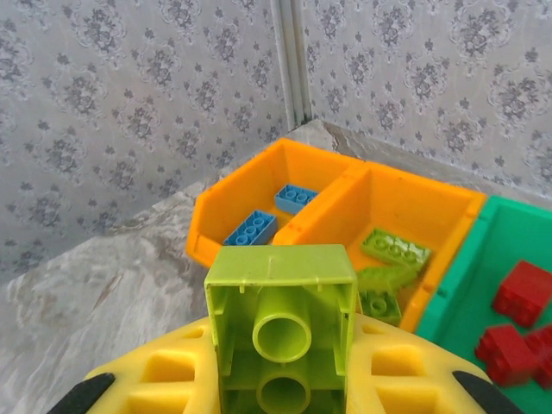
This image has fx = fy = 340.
- Of the lime green lego located at x=280, y=324 and point x=203, y=276, which is a longer way from the camera? Reply in plain English.
- Between point x=203, y=276 and the lime green lego located at x=280, y=324, the one that lies farther from the camera is point x=203, y=276.
- Point to the green container, then give the depth in millimeters.
- x=509, y=242, 291 mm
